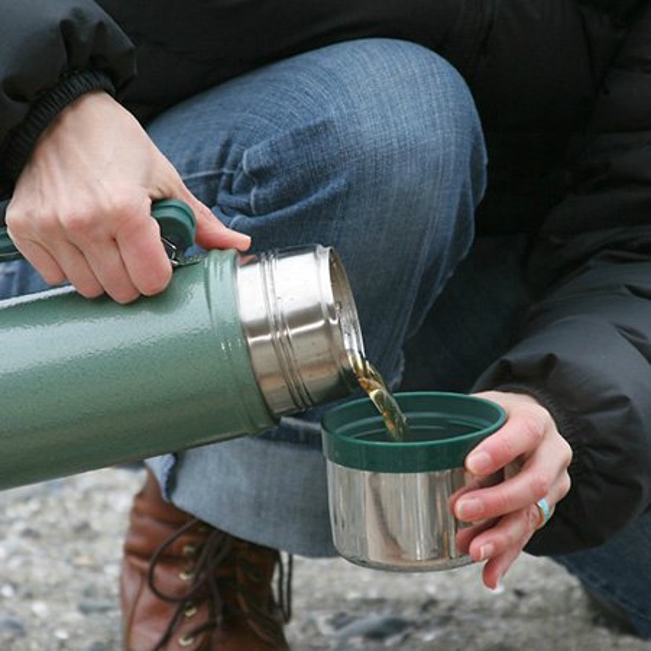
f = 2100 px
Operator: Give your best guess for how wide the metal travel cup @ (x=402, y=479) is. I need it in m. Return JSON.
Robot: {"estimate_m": 0.100}
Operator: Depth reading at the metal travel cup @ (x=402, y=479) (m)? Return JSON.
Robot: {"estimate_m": 1.095}
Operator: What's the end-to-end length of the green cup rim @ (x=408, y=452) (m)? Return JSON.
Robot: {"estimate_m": 0.098}
